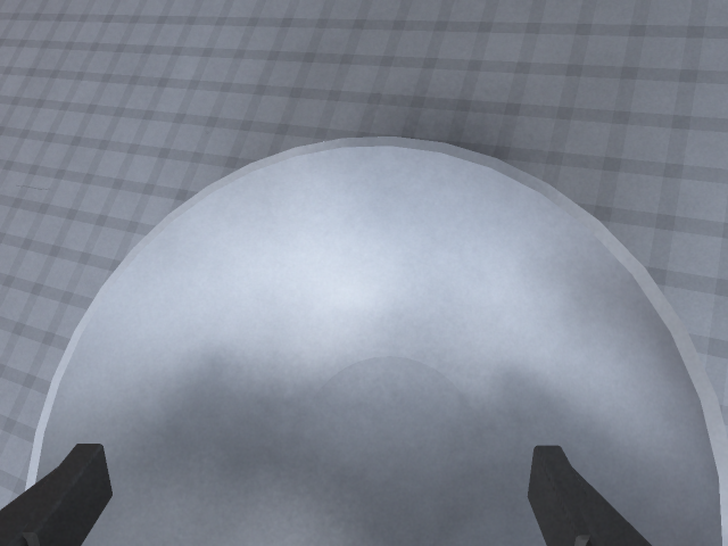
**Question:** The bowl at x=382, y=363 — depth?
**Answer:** 18.7 centimetres.

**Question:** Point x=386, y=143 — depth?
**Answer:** 14.0 centimetres.

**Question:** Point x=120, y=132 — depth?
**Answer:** 27.0 centimetres.

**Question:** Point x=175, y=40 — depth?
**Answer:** 28.1 centimetres.

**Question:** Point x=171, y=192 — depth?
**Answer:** 24.7 centimetres.

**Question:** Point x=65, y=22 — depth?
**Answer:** 31.5 centimetres.

